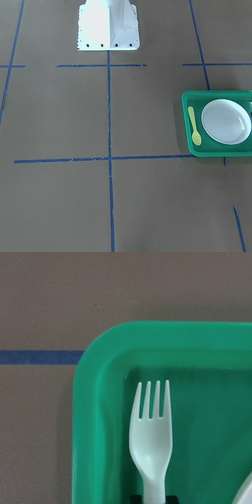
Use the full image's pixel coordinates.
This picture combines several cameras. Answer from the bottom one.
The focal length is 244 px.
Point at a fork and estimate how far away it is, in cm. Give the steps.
Position in the image: (152, 431)
Edges: (129, 441), (172, 441)
Apparent span = 172 - 129 = 43 px
True span ~ 2.6 cm
Distance = focal length * true span / apparent span = 244 * 2.6 / 43 = 14.8 cm
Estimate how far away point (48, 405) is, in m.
0.17
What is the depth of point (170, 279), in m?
0.16
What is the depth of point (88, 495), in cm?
14.1
